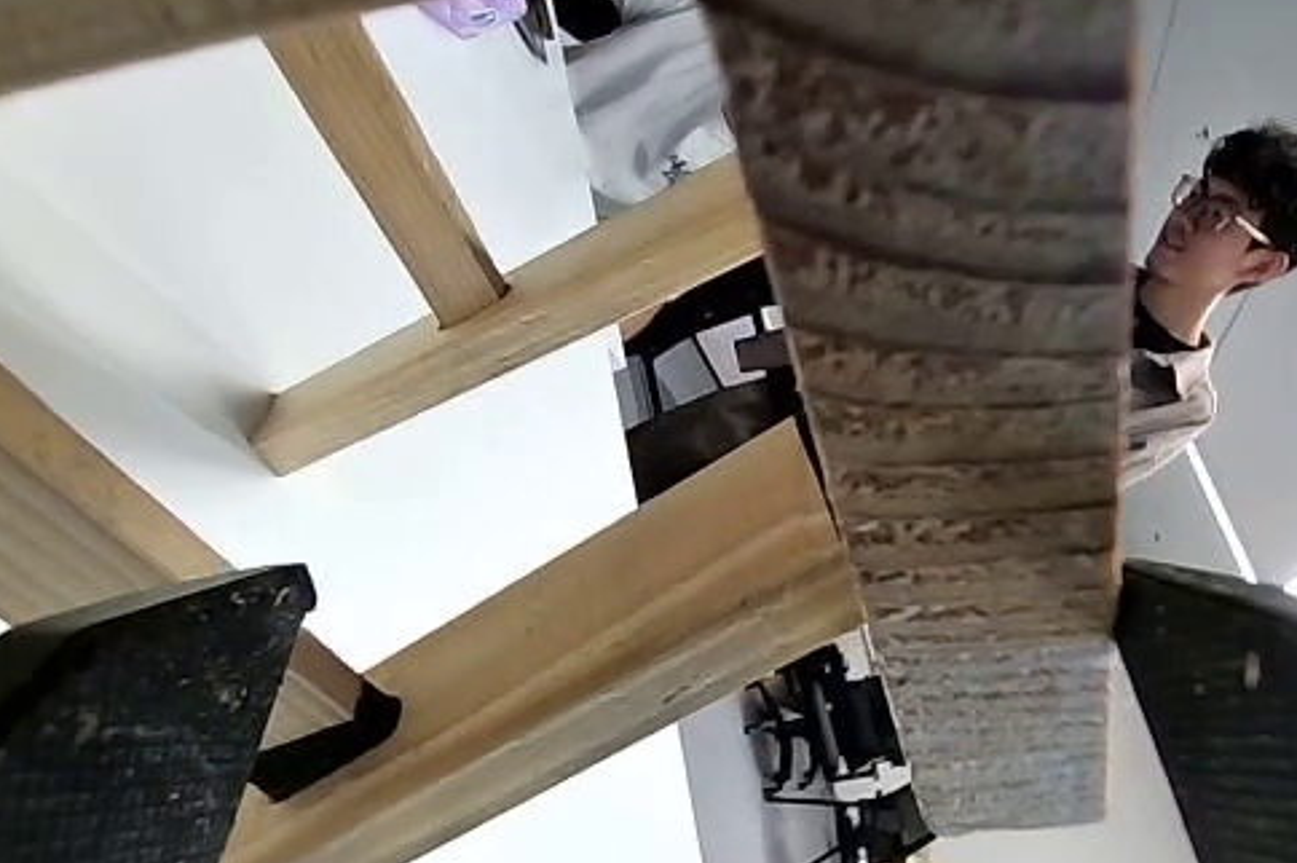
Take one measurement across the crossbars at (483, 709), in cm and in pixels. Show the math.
Real size ≈ 3.3 cm
Endpoints: (441, 627), (530, 798)
Size in the image = √((530 − 441)² + (798 − 627)²) = 193 px
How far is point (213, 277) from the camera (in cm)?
30.1
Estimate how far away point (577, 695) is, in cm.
12.1
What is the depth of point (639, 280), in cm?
25.9
